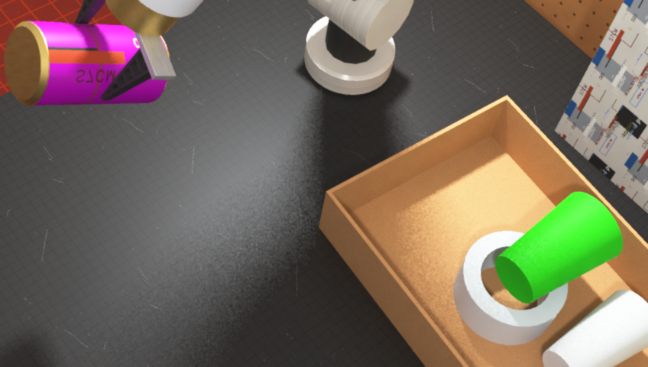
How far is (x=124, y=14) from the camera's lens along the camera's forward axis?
696mm

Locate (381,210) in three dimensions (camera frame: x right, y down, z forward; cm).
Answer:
(6.6, 3.1, 107.3)

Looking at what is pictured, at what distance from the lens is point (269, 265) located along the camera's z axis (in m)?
1.022

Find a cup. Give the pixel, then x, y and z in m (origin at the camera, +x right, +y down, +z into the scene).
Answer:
(559,248), at (0.236, 0.065, 0.937)

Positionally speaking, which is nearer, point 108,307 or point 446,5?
point 108,307

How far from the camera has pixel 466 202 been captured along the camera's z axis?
1.092 m

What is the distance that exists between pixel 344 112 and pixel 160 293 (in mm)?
327

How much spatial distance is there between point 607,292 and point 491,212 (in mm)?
156

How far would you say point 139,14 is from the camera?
69.2 cm

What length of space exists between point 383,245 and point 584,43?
602 mm

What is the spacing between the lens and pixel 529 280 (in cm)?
92.7

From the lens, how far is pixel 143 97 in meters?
0.796

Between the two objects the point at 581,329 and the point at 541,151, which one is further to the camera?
the point at 541,151

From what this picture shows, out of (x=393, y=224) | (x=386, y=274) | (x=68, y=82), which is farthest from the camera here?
(x=393, y=224)

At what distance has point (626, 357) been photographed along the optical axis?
963 mm

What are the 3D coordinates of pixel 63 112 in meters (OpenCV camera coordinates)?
(-0.308, -0.084, 1.102)

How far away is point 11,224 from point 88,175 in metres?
0.100

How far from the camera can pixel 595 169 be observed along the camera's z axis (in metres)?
1.143
